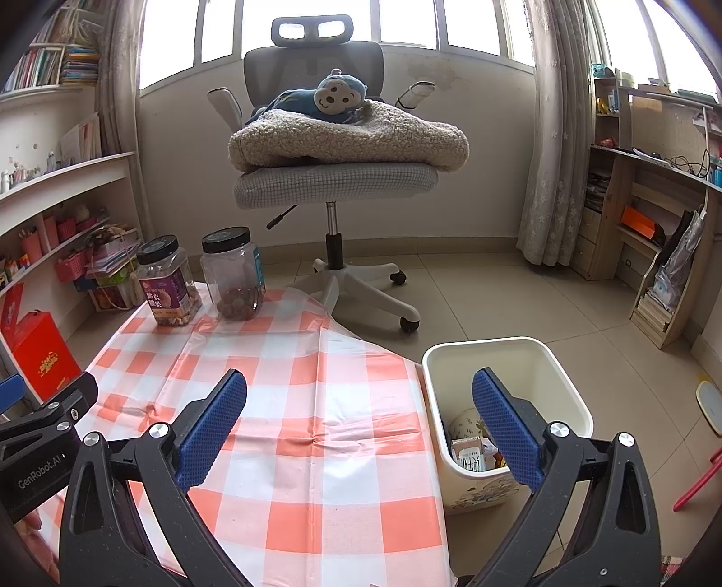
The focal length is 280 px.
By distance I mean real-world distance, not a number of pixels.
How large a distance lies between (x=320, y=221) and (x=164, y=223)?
0.867 metres

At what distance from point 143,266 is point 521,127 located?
165.4cm

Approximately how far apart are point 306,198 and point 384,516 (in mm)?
525

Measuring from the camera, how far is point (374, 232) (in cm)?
135.9

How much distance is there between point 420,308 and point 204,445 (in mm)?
946

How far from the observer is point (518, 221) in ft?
4.435

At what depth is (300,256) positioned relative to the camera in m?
1.379

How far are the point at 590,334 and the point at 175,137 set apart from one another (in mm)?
2023

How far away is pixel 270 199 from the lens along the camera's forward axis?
498 millimetres

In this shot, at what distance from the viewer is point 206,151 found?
3.460ft

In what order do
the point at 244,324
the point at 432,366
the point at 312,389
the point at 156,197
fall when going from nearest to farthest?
the point at 312,389 < the point at 432,366 < the point at 244,324 < the point at 156,197

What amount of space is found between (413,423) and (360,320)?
630 mm

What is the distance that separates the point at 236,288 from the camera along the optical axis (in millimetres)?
466

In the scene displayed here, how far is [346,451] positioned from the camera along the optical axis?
0.272 meters

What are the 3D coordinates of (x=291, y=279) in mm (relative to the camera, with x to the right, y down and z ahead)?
(-312, -71, 1215)

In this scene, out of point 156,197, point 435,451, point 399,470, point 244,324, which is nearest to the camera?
point 399,470

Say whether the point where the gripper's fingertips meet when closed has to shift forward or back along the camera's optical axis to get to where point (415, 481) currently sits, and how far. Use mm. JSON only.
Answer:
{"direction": "forward", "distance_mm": 107}

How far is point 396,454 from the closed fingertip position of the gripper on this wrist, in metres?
0.197

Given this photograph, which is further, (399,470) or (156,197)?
(156,197)

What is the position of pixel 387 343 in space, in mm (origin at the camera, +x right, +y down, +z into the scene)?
(80, 143, 821)

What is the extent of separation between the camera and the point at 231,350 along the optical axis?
1.368 feet

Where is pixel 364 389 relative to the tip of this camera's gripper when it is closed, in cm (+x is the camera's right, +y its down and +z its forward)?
(0.4, 8.6, 22.1)

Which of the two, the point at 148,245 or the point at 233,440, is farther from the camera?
the point at 148,245

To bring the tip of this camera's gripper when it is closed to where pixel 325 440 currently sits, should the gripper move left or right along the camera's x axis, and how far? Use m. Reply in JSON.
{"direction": "left", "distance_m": 0.041}

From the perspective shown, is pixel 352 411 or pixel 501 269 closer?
pixel 352 411

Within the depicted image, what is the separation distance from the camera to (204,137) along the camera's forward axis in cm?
101.9

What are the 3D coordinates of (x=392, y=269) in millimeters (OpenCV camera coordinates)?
(122, -100, 1086)
